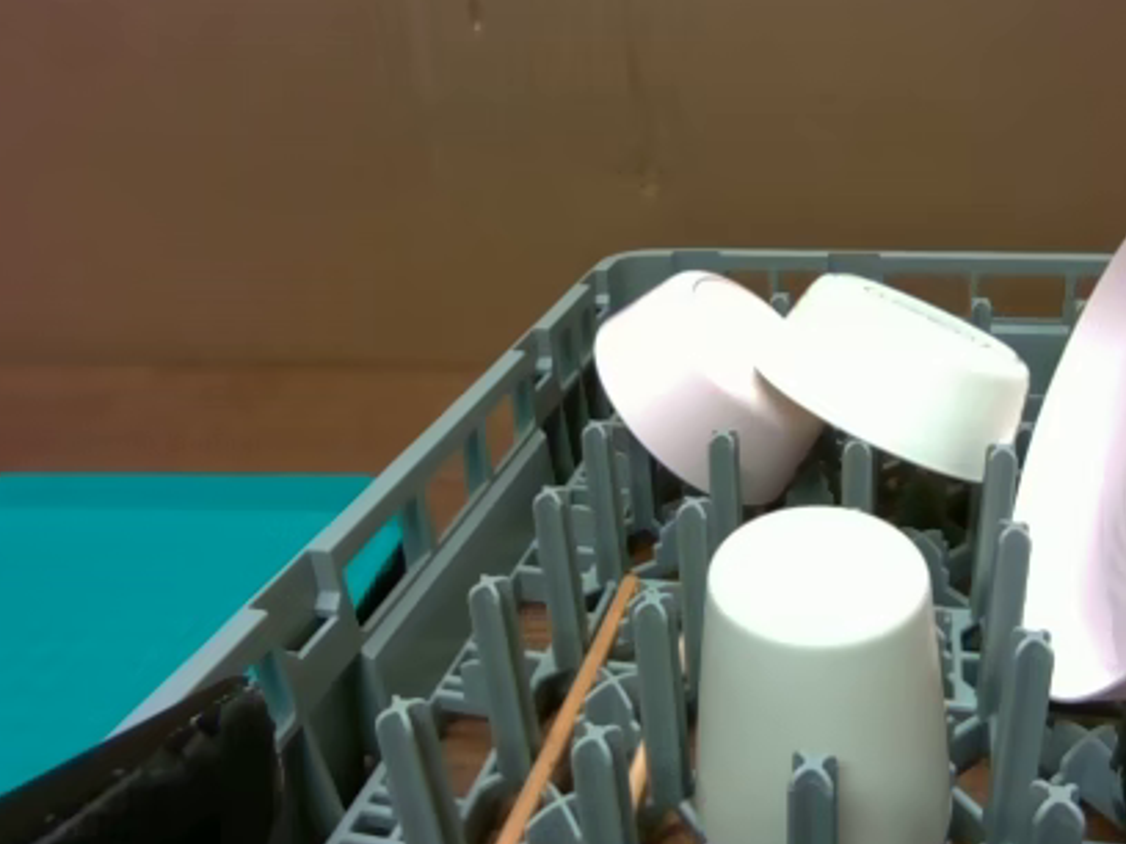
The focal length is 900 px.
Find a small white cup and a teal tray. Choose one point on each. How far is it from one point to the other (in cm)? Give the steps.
Small white cup: pixel (821, 644), depth ~ 20.2 cm
Teal tray: pixel (23, 599), depth ~ 43.0 cm
Difference in the image plane ~ 35.8 cm
Depth difference = 43.0 - 20.2 = 22.8 cm
Distance = sqrt(difference in the image plane**2 + depth difference**2) = sqrt(35.8**2 + 22.8**2) = 42.4 cm
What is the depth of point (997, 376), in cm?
34.5
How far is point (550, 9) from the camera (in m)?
0.548
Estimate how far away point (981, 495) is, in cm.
33.8
